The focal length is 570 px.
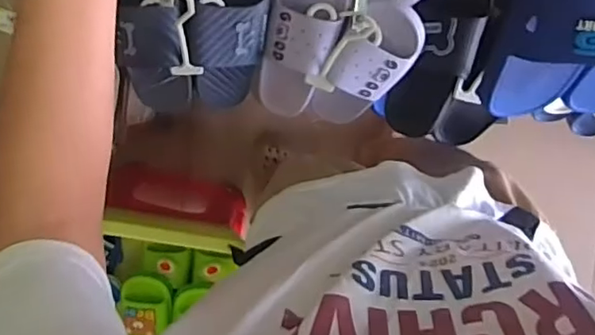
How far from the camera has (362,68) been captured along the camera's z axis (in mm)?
747

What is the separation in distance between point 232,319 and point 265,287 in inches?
1.78

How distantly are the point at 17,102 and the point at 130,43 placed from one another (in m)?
0.32

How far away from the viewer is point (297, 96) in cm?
85.9

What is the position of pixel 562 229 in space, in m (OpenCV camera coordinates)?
(0.818, 0.187, 1.846)

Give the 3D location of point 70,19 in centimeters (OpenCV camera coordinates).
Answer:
(-16.6, -10.8, 40.6)

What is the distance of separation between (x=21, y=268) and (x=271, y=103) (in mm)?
535

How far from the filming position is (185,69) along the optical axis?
2.398 ft

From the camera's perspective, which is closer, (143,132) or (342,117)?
(342,117)

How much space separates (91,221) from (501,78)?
0.39 metres

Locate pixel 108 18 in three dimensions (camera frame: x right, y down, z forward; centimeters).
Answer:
(-14.6, -11.4, 42.9)

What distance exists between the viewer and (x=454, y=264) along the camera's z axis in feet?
1.49

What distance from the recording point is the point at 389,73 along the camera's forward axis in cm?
75.2

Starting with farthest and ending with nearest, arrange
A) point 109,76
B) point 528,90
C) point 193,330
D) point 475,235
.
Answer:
point 528,90, point 475,235, point 109,76, point 193,330

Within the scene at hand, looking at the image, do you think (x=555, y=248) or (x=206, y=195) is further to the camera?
(x=206, y=195)

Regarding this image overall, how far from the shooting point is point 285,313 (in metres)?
0.43

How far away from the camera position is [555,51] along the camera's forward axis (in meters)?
0.46

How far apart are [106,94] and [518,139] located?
1.71 meters

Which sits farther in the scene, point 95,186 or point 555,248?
point 555,248

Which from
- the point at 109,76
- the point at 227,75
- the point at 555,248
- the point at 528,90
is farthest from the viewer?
the point at 227,75

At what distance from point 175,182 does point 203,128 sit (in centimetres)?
16.7

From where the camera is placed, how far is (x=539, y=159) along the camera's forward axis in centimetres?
188.2

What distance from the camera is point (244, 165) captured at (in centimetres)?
160.3
